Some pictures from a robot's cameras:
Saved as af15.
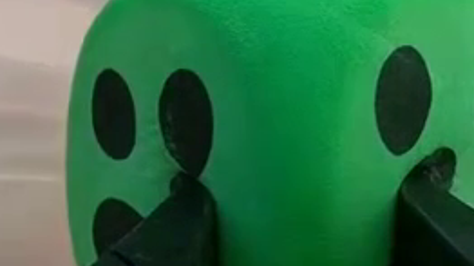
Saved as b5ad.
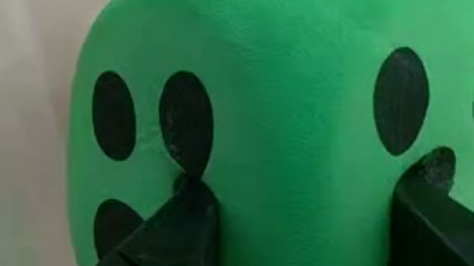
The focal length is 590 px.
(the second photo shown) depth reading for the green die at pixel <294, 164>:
8.4 cm
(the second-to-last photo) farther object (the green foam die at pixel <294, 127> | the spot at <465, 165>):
the spot at <465, 165>
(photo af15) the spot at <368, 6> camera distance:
8.8 cm
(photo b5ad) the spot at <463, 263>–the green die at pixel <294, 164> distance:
2.6 cm
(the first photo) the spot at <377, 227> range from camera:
8.9 cm
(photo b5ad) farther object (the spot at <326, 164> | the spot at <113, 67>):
the spot at <113, 67>
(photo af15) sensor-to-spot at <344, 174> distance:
8.5 cm
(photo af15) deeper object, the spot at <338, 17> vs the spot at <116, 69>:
the spot at <116, 69>
